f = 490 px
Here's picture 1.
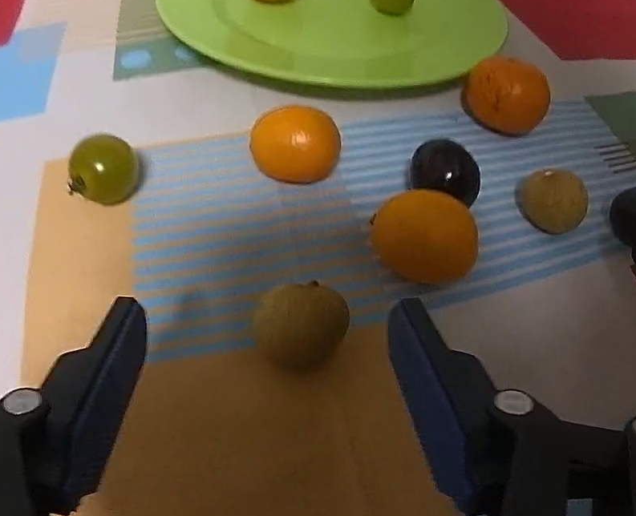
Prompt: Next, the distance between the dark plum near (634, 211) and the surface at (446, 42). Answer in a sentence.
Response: The Euclidean distance from the dark plum near (634, 211) to the surface at (446, 42) measures 14.3 centimetres.

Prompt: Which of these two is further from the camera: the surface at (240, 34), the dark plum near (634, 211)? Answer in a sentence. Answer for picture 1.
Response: Of the two, the surface at (240, 34) and the dark plum near (634, 211), the farther is the surface at (240, 34).

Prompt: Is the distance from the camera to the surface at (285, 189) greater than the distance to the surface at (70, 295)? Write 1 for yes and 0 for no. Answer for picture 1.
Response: 1

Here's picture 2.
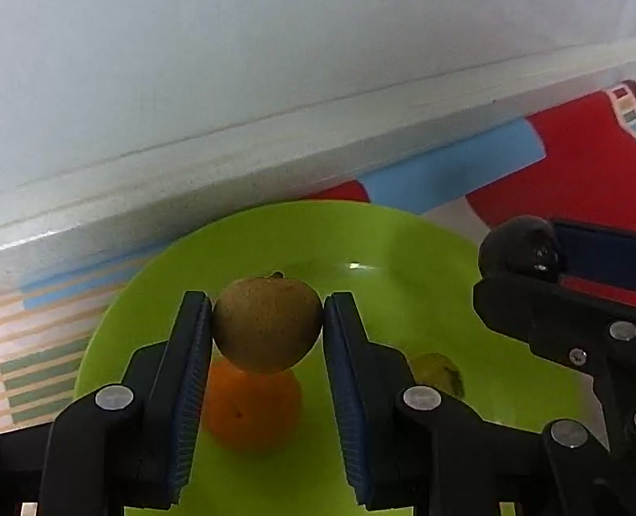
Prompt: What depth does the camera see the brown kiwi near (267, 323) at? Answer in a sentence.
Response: The brown kiwi near (267, 323) lies at roughly 11.2 centimetres from the camera.

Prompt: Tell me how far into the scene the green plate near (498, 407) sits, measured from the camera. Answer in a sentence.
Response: The z-distance from the camera to the green plate near (498, 407) is 21.0 centimetres.

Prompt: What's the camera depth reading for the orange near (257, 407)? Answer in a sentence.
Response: The camera is separated from the orange near (257, 407) by 17.2 centimetres.

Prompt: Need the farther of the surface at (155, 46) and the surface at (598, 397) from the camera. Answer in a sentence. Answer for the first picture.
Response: Between the surface at (155, 46) and the surface at (598, 397), the more distant from the lens is the surface at (155, 46).

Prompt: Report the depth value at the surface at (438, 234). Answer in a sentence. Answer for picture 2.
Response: As far as I can tell, the surface at (438, 234) is 25.6 centimetres from the camera.

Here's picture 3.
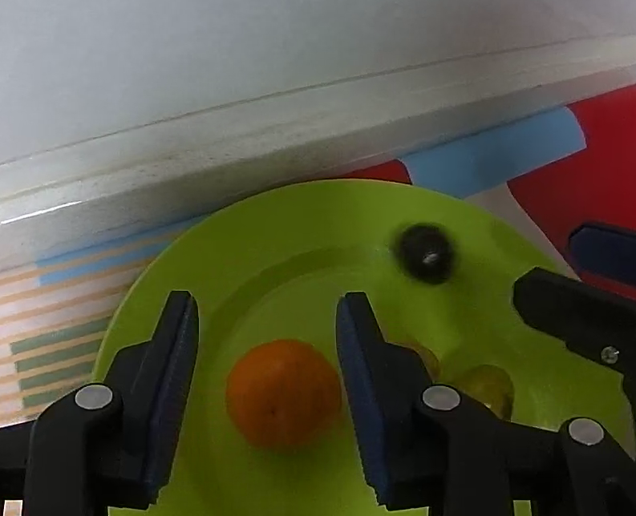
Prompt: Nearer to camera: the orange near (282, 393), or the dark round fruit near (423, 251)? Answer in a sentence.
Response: Out of the orange near (282, 393) and the dark round fruit near (423, 251), closest to the camera is the orange.

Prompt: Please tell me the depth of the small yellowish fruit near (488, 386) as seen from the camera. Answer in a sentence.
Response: The small yellowish fruit near (488, 386) sits 17.5 centimetres from the camera.

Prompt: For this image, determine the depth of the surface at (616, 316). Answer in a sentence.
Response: The surface at (616, 316) appears at a camera distance of 11.2 centimetres.

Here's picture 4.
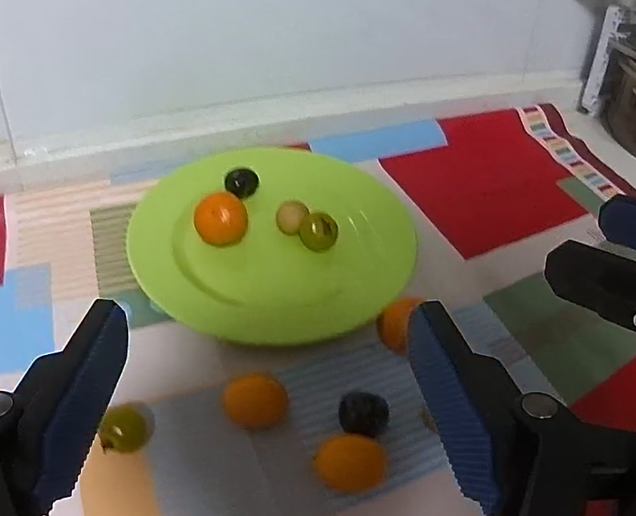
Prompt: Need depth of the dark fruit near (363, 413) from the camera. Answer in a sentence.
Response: The estimated depth of the dark fruit near (363, 413) from the camera is 26.0 centimetres.

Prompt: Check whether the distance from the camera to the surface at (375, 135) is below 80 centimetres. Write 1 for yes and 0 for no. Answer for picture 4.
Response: 1

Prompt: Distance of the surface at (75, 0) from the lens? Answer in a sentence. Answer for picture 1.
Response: The distance between the lens and the surface at (75, 0) is 28.1 centimetres.

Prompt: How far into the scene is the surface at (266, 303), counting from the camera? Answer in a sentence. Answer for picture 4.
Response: The camera is separated from the surface at (266, 303) by 33.7 centimetres.

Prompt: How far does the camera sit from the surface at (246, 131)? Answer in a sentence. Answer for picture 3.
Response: The surface at (246, 131) appears at a camera distance of 21.7 centimetres.

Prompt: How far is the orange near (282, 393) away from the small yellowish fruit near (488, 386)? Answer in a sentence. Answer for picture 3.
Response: The vector from the orange near (282, 393) to the small yellowish fruit near (488, 386) has a length of 7.7 centimetres.

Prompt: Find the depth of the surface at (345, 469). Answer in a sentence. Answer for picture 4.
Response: Looking through the camera, the surface at (345, 469) is about 23.5 centimetres away.

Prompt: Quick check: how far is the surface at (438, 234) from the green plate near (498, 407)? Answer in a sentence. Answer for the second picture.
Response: Taking depth into account, the surface at (438, 234) and the green plate near (498, 407) are 9.6 centimetres apart.

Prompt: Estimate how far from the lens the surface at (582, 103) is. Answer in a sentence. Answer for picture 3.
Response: Along the camera's viewing axis, the surface at (582, 103) is 32.1 centimetres out.

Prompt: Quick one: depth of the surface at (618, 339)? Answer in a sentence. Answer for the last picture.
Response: The depth of the surface at (618, 339) is 33.5 centimetres.

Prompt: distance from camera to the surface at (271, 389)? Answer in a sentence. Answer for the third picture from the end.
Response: The depth of the surface at (271, 389) is 17.6 centimetres.

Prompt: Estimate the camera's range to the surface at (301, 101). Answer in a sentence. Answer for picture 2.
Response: The distance between the camera and the surface at (301, 101) comes out to 24.2 centimetres.

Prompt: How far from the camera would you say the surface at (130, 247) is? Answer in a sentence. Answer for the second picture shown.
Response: From where the picture was taken, the surface at (130, 247) is about 23.0 centimetres away.

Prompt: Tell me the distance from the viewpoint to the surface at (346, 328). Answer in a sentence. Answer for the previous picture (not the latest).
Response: The distance between the lens and the surface at (346, 328) is 11.2 centimetres.

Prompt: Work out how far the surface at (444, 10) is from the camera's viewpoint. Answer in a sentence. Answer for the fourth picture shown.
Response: Relative to the camera, the surface at (444, 10) sits at a depth of 45.5 centimetres.

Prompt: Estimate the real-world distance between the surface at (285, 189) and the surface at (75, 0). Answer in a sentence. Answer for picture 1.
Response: Between the surface at (285, 189) and the surface at (75, 0), the distance is 23.3 centimetres.

